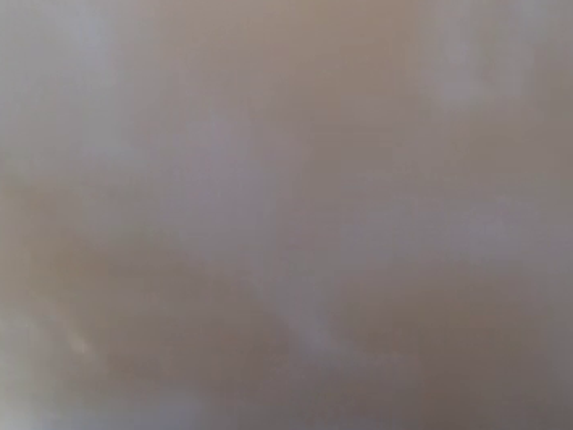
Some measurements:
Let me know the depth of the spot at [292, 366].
9.4 centimetres.
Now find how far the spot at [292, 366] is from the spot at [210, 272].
Estimated: 1.4 centimetres.
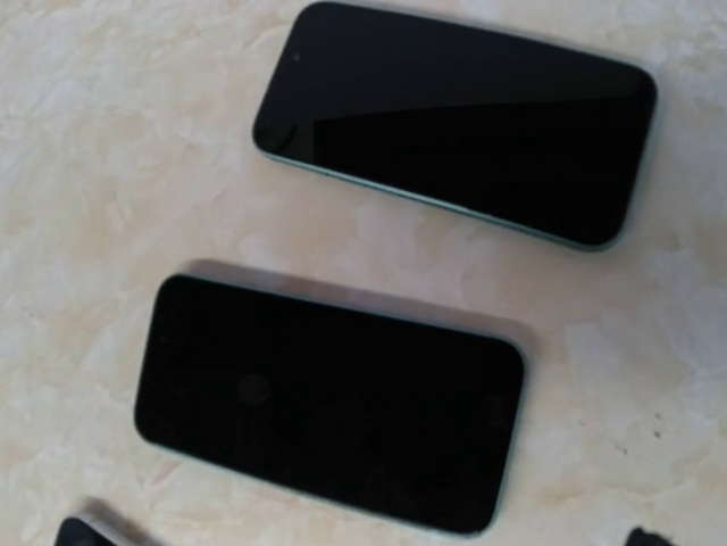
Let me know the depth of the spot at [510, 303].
19.9 centimetres.
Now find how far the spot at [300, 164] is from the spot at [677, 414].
Estimated: 16.4 centimetres.
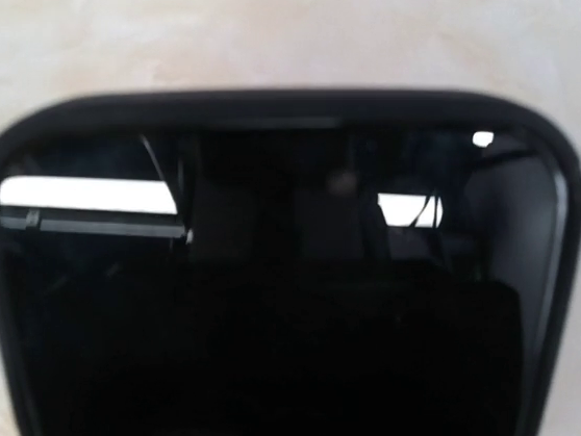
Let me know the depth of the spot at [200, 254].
13.8 centimetres.
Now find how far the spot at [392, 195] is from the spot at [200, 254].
Estimated: 5.4 centimetres.
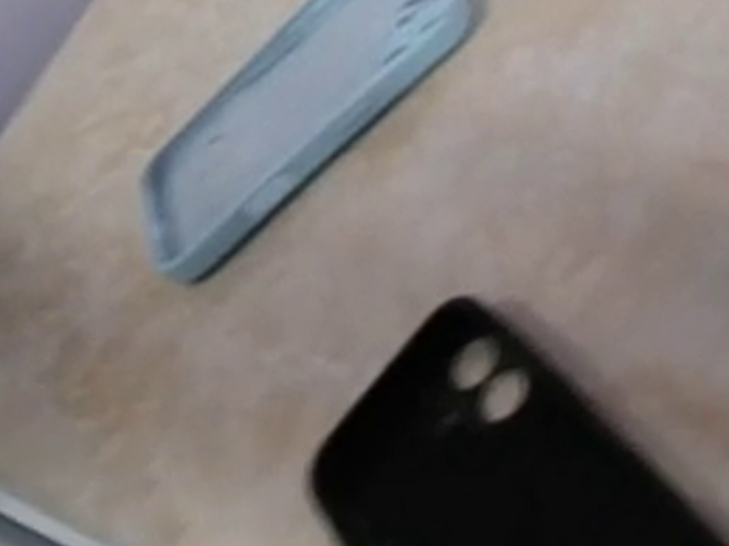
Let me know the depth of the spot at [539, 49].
45.3 centimetres.
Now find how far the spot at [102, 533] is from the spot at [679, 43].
Estimated: 25.2 centimetres.
